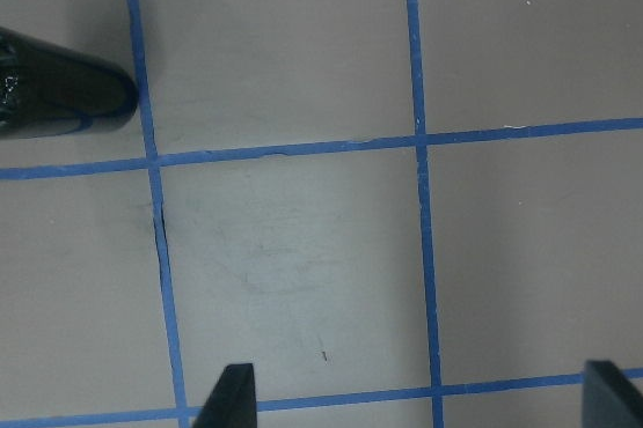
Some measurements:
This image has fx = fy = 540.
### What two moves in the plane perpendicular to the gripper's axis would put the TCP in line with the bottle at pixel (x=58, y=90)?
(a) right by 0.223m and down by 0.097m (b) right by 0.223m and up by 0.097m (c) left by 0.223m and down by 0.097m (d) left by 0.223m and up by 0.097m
(d)

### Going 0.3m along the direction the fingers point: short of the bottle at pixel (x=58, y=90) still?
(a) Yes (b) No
(b)

